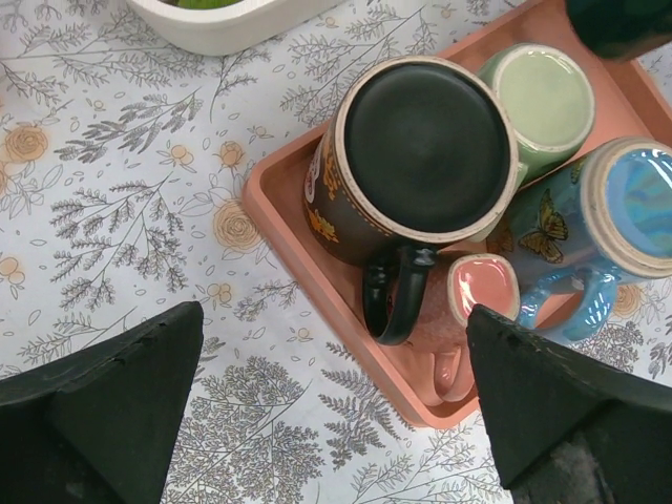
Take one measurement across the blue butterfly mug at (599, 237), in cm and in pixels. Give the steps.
True span ≈ 7.9 cm
Edge pixels: (553, 173), (632, 282)
Span in the image = √((632 - 553)² + (282 - 173)²) = 135 px
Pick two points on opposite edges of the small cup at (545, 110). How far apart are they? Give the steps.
True span ≈ 7.8 cm
Edge pixels: (521, 45), (564, 161)
Span in the image = √((564 - 521)² + (161 - 45)²) = 124 px
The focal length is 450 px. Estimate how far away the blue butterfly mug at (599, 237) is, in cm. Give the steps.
Depth = focal length × true span / span in the image = 450 × 7.9 / 135 = 26.3 cm
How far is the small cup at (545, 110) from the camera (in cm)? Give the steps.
Depth = focal length × true span / span in the image = 450 × 7.8 / 124 = 28.3 cm
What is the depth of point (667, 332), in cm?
39.0
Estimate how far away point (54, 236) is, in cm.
31.1
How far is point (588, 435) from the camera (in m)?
0.077
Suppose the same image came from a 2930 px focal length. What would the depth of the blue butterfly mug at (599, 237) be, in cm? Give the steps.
Depth = focal length × true span / span in the image = 2930 × 7.9 / 135 = 171.5 cm
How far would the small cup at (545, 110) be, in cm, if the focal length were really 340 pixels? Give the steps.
Depth = focal length × true span / span in the image = 340 × 7.8 / 124 = 21.4 cm
